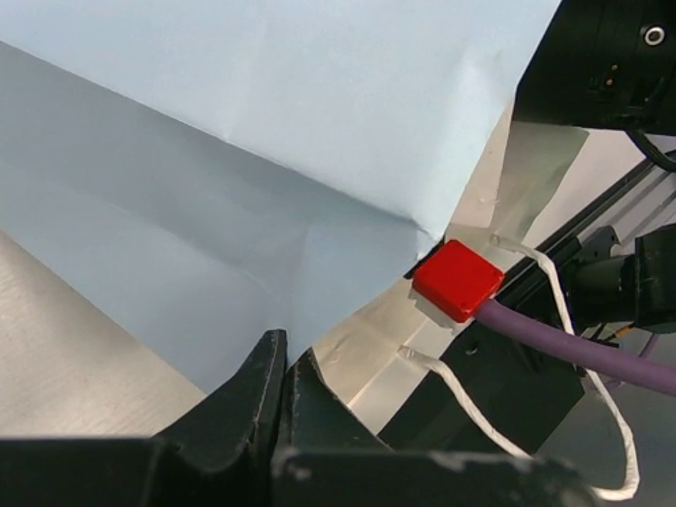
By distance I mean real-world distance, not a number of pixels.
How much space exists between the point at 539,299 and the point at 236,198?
16.97 inches

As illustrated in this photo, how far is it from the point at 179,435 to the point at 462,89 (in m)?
0.090

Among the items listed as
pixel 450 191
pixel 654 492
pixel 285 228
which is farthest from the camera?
pixel 654 492

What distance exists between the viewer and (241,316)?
162mm

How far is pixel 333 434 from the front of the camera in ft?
0.259

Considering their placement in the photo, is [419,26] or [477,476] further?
[419,26]

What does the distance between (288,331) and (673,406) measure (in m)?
0.658

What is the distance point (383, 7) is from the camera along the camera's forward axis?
123mm

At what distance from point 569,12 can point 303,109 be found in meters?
0.100

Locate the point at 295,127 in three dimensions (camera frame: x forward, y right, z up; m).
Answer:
(0.124, -0.010, 0.029)

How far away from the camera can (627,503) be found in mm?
561

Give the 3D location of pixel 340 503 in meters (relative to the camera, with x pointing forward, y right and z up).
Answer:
(0.030, 0.000, -0.014)

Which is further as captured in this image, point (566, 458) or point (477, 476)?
point (566, 458)

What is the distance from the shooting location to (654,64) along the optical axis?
171mm

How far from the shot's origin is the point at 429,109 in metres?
0.118

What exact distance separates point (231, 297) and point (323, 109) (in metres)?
0.069

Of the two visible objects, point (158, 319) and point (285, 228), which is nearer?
point (285, 228)

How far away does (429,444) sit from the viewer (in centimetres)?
41.6

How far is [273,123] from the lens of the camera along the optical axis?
126 millimetres

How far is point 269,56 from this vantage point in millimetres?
128

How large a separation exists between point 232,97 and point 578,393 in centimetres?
51.2

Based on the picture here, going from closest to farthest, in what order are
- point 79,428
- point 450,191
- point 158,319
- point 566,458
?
point 450,191
point 158,319
point 79,428
point 566,458

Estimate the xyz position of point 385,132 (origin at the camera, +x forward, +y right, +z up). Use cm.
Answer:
(11.9, 1.0, 2.6)
